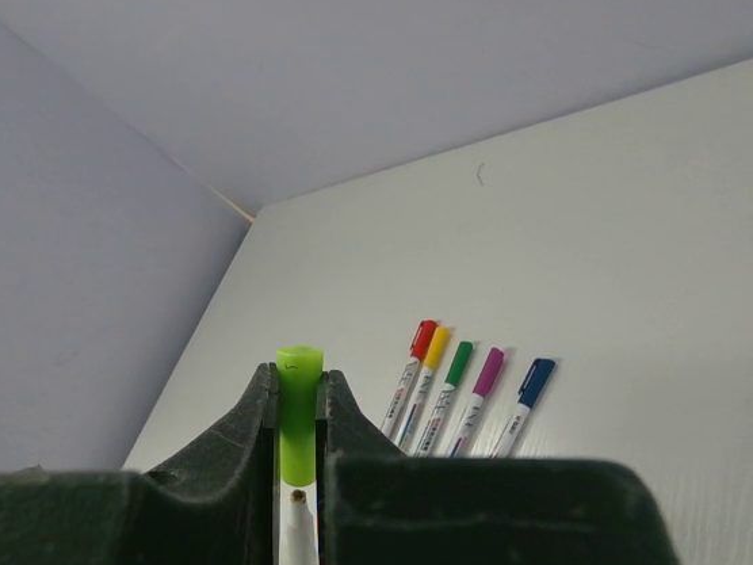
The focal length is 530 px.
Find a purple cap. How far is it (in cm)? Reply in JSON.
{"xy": [492, 365], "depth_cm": 43.6}
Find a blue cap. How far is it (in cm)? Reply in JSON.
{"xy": [541, 370], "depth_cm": 40.6}
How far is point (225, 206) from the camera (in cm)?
99.0
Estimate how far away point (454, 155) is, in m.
0.647
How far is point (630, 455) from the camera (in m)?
0.338
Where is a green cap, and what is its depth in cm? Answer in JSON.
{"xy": [299, 363], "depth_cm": 13.8}
